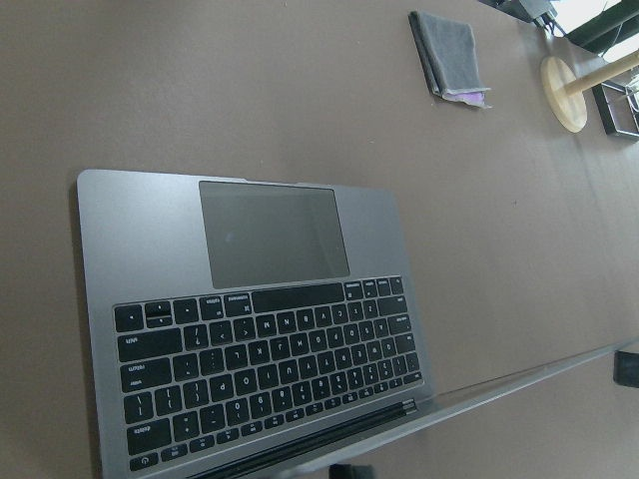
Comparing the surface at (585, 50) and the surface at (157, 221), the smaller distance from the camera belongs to the surface at (157, 221).
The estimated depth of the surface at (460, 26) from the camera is 66.9 cm.
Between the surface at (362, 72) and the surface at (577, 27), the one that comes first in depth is the surface at (362, 72).
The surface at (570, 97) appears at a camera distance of 87.2 cm.
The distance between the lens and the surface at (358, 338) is 41.1 cm.
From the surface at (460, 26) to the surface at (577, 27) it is 53.7 cm.
